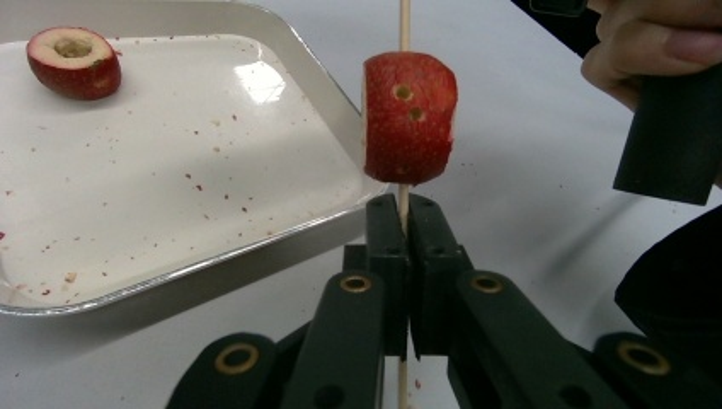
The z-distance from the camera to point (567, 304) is 7.0 in.
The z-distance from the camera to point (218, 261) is 4.6 in.
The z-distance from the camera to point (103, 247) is 4.8 in.
